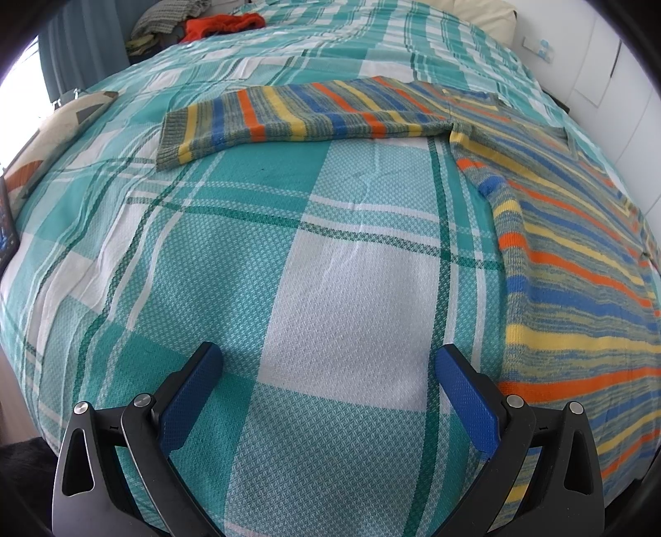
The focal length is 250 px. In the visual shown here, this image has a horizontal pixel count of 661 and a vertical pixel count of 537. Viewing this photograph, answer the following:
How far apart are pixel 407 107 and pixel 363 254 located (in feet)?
0.541

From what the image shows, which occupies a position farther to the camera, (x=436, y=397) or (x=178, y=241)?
(x=178, y=241)

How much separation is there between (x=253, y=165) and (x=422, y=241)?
0.109 m

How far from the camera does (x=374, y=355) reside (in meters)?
0.093

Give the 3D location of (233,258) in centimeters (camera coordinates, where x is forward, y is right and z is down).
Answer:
(11.1, -4.3, -0.6)

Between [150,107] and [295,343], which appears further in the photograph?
[150,107]

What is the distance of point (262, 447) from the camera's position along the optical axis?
0.075 meters

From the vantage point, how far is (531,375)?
0.082 meters

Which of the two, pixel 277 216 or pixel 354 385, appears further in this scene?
pixel 277 216

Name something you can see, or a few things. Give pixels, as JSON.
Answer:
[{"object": "cushion", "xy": [49, 132]}]

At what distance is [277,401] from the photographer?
0.084 meters

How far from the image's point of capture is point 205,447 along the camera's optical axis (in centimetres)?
7.3

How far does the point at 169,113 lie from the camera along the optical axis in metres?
0.154

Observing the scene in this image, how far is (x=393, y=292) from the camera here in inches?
4.17

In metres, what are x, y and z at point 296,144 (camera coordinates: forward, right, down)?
(0.155, -0.020, -0.086)

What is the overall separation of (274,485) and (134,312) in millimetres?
99

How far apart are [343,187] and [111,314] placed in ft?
0.475

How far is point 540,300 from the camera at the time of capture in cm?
9.9
